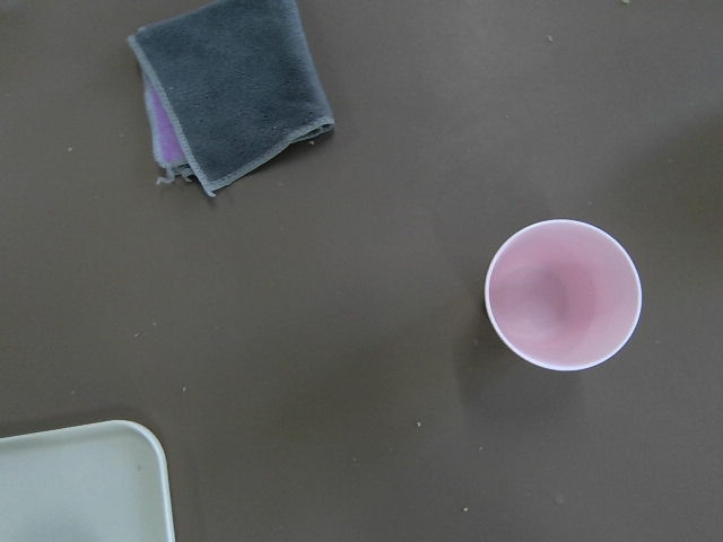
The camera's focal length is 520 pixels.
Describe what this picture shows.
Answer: A pink cup, a folded dark grey cloth with a bit of purple showing, and the corner of a pale tray sit on a brownish surface scattered with small crumbs.
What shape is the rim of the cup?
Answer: The rim of the cup is round.
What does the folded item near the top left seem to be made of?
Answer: Soft fabric, like microfibre
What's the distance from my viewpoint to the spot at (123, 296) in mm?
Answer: It's about 379 mm away.
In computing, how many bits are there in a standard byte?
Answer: A standard byte has eight bits.
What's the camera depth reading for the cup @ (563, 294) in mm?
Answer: 342 mm from the camera.
